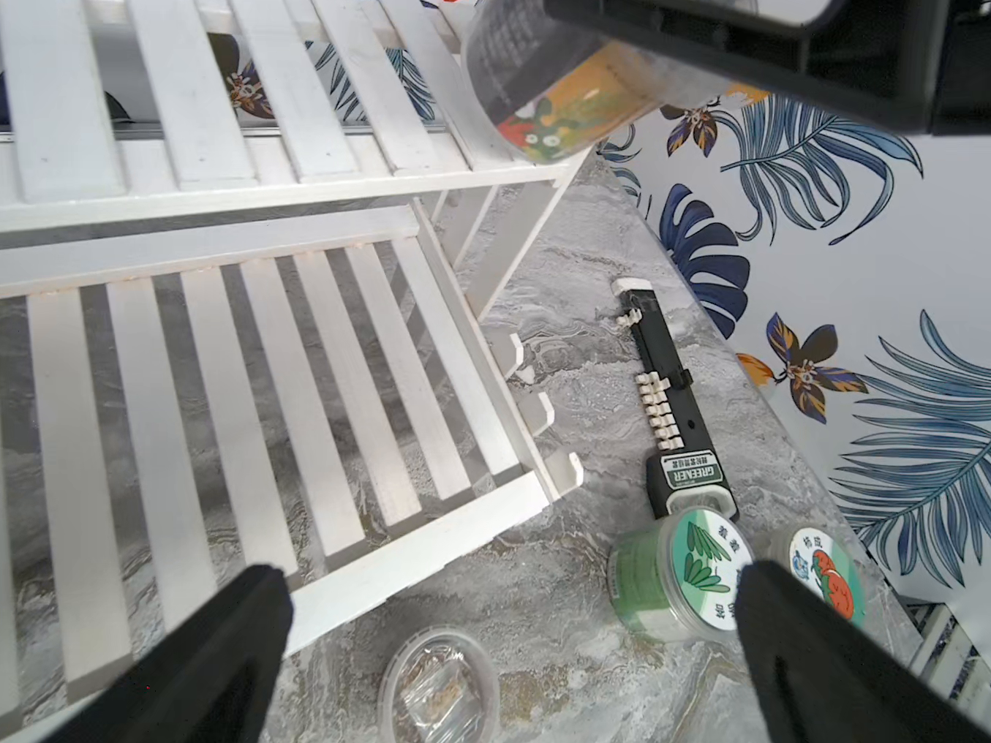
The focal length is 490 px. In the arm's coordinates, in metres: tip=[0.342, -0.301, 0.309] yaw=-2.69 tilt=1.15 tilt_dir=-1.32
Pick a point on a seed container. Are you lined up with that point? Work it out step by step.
Seed container: pixel (553, 80)
Where the gripper would land, going straight down: (328, 673)
Error right in the picture ≈ 0.005 m
Error up in the picture ≈ 0.139 m
Picture right, in the arm's axes = (cos(yaw), sin(yaw)) = (cos(-2.69), sin(-2.69)) = (-0.900, -0.436)
Picture up, in the arm's axes = (-sin(yaw), cos(yaw)) = (0.436, -0.900)
Move = error right × picture right + error up × picture up = 0.005 × (-0.900, -0.436) + 0.139 × (0.436, -0.900) = (0.056, -0.127) m
Target = tip + move = (0.342, -0.301) + (0.056, -0.127) = (0.398, -0.428) m
Length of the move = √(0.056² + (-0.127)²) = 0.139 m
Lined up (within 0.02 m)? 0.139 ≥ 0.02, so no
